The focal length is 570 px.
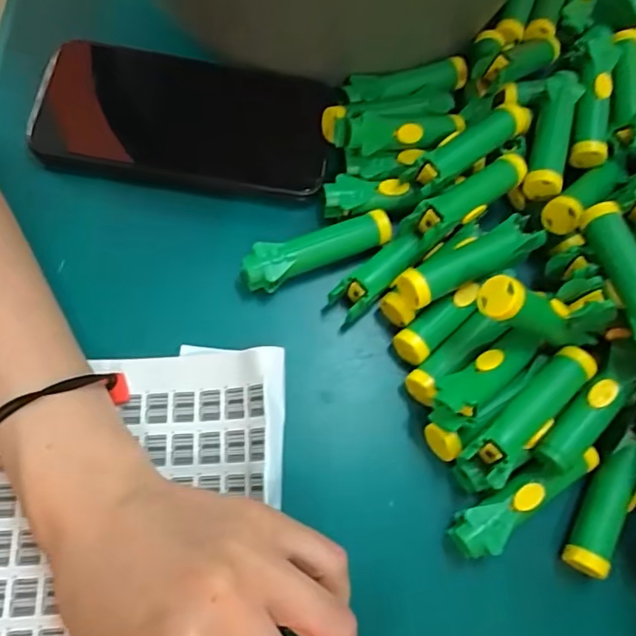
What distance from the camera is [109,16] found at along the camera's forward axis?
35.2 centimetres

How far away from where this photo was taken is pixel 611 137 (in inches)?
12.89

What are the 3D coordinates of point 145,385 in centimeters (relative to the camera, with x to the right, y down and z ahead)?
(-8.5, 3.3, 28.1)

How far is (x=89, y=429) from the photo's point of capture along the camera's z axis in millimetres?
239

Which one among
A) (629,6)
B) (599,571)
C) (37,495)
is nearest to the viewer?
(37,495)

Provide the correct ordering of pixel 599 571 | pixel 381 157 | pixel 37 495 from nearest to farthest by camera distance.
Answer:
1. pixel 37 495
2. pixel 599 571
3. pixel 381 157

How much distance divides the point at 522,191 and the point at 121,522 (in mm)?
264

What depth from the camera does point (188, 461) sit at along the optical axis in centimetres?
27.1

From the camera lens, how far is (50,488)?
0.733 ft

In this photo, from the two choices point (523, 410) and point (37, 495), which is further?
point (523, 410)

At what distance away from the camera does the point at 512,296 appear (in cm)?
24.9

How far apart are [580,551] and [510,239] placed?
153 mm

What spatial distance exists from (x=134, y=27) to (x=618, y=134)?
29.8 centimetres

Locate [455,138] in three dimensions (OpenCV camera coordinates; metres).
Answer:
(0.075, -0.098, 0.313)

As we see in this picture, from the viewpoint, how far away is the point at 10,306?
248 mm

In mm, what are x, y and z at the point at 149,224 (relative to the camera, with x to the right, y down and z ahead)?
(-100, -55, 338)

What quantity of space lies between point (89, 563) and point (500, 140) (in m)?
0.29

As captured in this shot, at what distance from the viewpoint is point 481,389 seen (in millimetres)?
269

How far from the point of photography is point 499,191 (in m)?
0.30

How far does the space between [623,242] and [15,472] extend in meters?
0.29

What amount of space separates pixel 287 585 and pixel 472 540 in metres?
0.10

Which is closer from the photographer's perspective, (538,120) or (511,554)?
(511,554)

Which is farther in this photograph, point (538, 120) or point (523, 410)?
point (538, 120)
